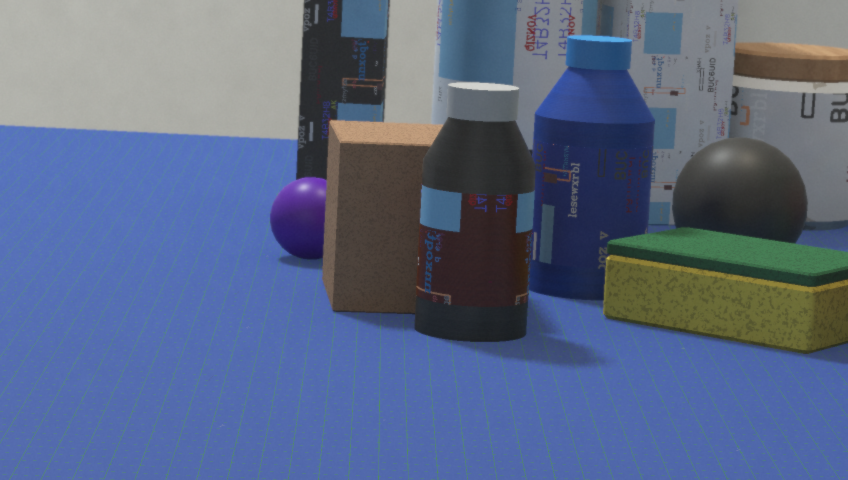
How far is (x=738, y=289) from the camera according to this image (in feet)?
3.790

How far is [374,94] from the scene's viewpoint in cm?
141.2

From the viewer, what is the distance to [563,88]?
1244 millimetres

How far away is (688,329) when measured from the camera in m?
1.172

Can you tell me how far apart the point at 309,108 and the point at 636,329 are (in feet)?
0.991

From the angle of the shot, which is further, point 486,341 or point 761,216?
point 761,216

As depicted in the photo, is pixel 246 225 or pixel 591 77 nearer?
pixel 591 77

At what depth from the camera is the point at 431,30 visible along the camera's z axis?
4.679 m

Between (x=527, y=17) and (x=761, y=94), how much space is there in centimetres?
13.8

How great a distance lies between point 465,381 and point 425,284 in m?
0.095

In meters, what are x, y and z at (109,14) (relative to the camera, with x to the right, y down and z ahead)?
(-0.493, -0.354, 4.245)

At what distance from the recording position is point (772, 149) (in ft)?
4.346

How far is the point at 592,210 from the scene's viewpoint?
1.236 m

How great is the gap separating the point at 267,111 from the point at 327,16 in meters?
3.077

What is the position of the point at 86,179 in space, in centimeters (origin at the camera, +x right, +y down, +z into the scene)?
(-19.3, -3.5, 154.7)

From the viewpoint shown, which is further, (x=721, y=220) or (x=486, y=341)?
(x=721, y=220)

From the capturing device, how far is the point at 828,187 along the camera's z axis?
4.877ft
